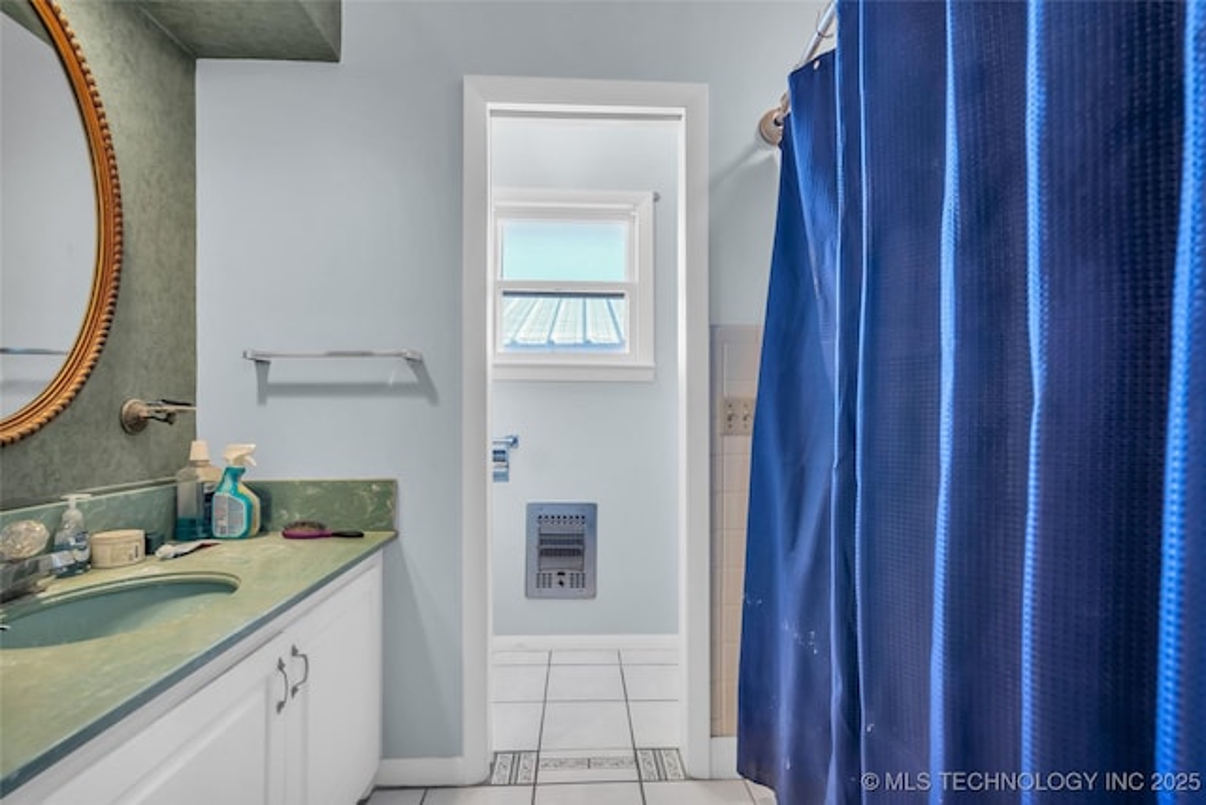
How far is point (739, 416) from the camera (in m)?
1.639
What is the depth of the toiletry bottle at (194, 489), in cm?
139.5
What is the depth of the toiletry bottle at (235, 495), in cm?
140.2
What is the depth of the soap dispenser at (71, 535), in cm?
108.6
